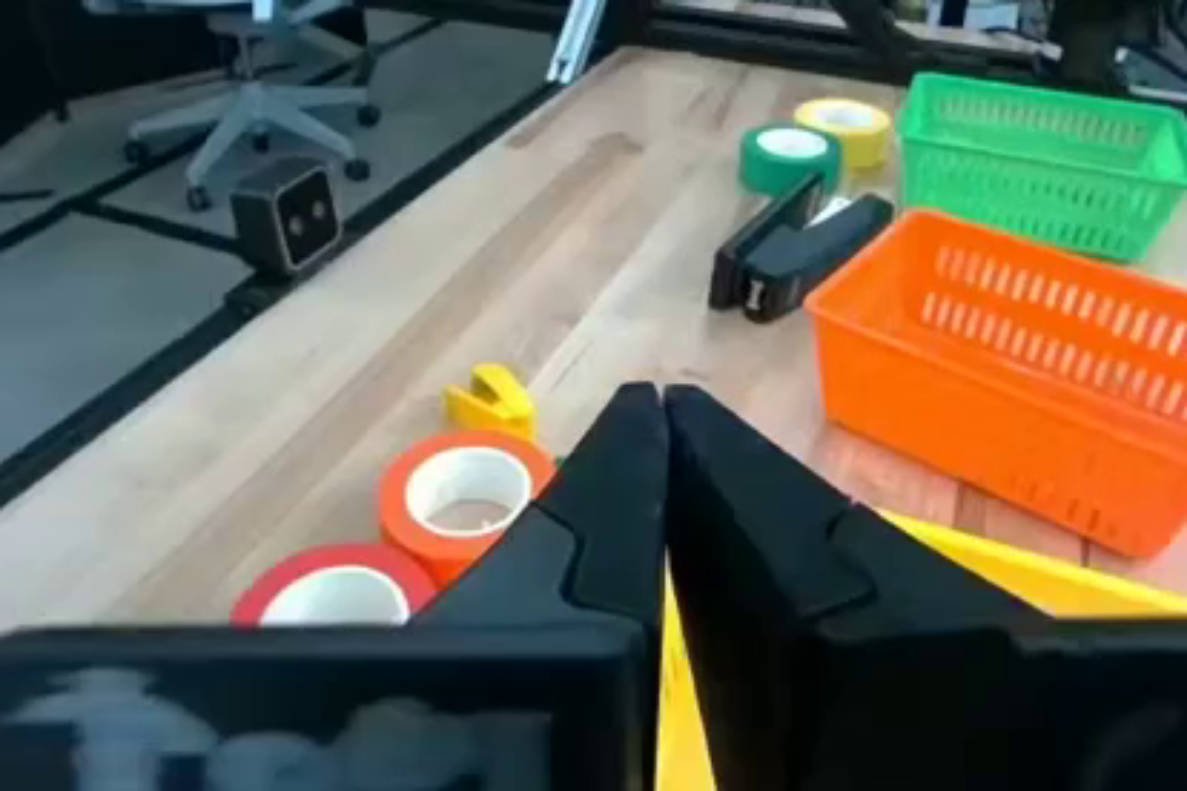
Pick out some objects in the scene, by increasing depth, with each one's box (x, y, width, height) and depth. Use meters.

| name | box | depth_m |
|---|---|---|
| orange tape roll | [232, 545, 204, 83] | 0.283 |
| orange tape roll | [378, 430, 175, 158] | 0.339 |
| yellow plastic object | [444, 364, 92, 77] | 0.375 |
| black stapler | [708, 175, 187, 149] | 0.443 |
| green tape roll | [740, 123, 103, 75] | 0.554 |
| yellow tape roll | [794, 97, 98, 75] | 0.590 |

